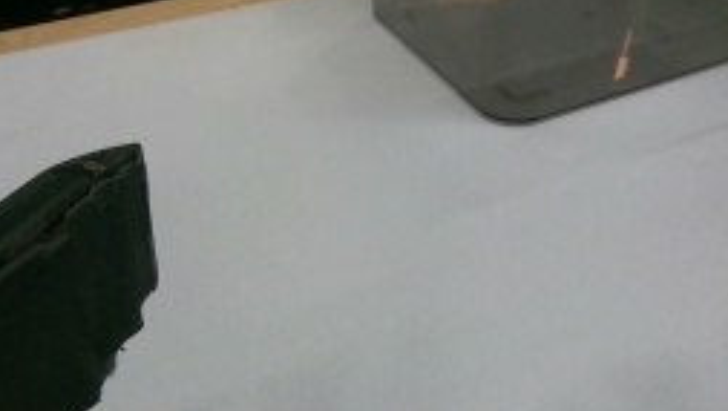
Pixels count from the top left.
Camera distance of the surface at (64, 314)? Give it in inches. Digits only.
2.8

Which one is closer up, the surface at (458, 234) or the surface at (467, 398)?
surface at (467, 398)

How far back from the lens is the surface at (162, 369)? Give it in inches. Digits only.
7.9

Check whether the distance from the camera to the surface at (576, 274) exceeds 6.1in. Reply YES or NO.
YES

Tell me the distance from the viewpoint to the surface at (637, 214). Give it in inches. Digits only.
9.2

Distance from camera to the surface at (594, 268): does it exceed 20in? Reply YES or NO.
NO

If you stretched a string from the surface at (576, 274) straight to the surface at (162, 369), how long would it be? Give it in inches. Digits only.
5.4

